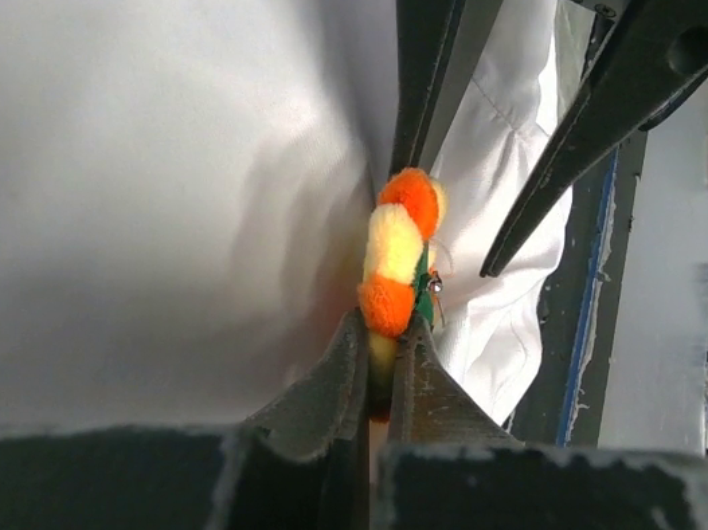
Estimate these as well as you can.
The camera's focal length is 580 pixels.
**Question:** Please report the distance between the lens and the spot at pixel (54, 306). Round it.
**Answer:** approximately 11 centimetres

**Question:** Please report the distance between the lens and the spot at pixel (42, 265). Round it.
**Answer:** approximately 11 centimetres

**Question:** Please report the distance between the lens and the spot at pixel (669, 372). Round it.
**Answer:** approximately 50 centimetres

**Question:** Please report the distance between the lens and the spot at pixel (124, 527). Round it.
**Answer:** approximately 3 centimetres

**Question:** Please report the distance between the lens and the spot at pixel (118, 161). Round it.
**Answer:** approximately 12 centimetres

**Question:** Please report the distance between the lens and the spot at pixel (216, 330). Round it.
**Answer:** approximately 13 centimetres

